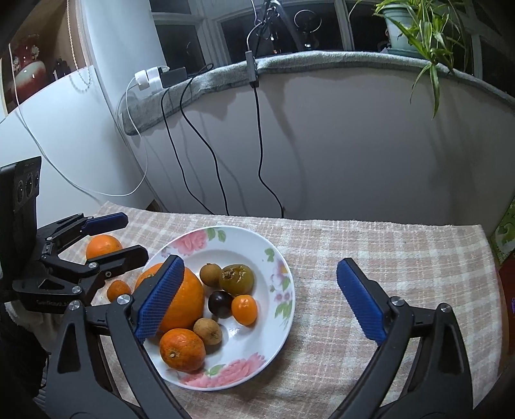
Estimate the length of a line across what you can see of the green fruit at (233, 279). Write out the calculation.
Real span: about 3.3 cm
Endpoints: (219, 282), (254, 277)
Span in pixels = sqrt((254 - 219)^2 + (282 - 277)^2) = 35 px
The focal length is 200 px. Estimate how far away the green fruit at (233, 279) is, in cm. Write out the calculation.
Distance from the camera = focal length * real span / span in pixels = 200 * 3.3 / 35 = 18.9 cm
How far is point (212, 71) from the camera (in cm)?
30.6
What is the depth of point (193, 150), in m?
0.456
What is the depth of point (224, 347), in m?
0.144
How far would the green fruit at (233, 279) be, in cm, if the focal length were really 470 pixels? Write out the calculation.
Distance from the camera = focal length * real span / span in pixels = 470 * 3.3 / 35 = 44.3 cm
